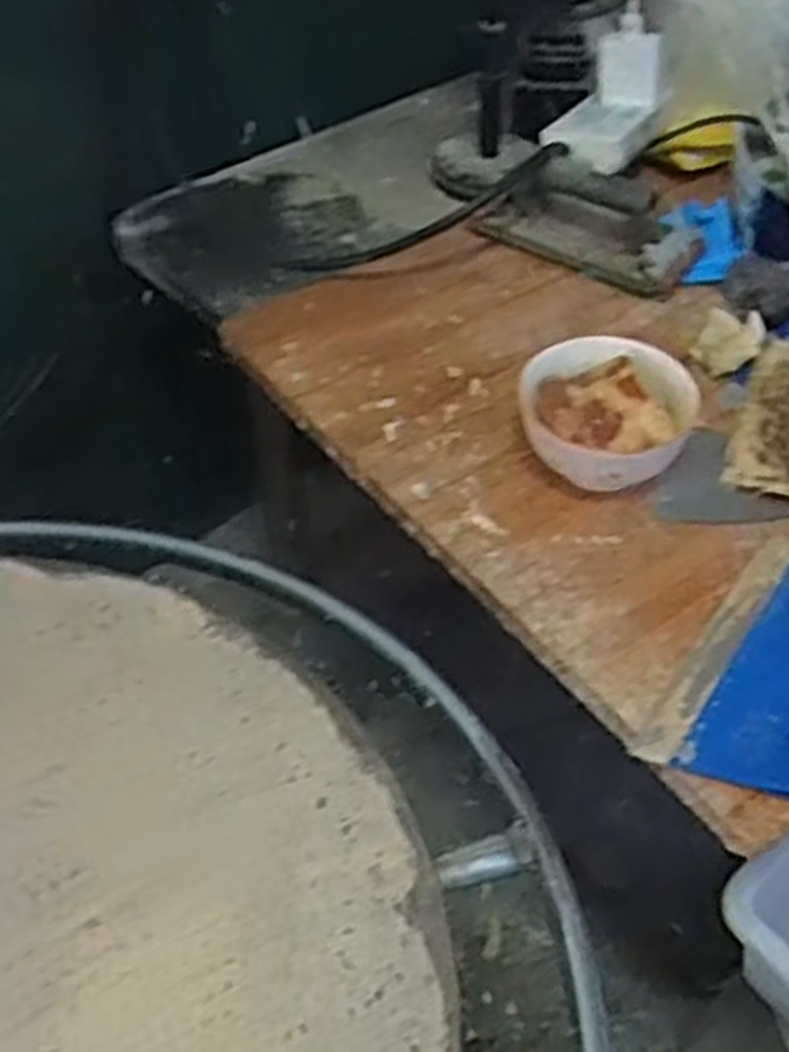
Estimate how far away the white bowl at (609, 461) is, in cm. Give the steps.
Opposite edges: (518, 406), (701, 406)
True size ≈ 12.4 cm
Apparent size = 701 - 518 = 183 px
Focal length ≈ 1130 px
Depth = focal length × true size / apparent size = 1130 × 12.4 / 183 = 76.6 cm
